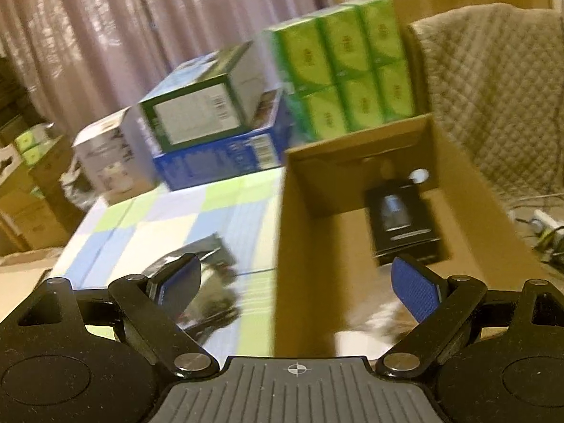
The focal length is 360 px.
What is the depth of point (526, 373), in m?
0.047
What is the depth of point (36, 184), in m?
1.139
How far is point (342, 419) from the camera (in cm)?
4.4
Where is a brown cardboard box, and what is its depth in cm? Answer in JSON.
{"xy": [327, 273], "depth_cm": 45.4}
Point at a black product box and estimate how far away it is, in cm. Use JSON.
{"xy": [401, 223], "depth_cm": 42.8}
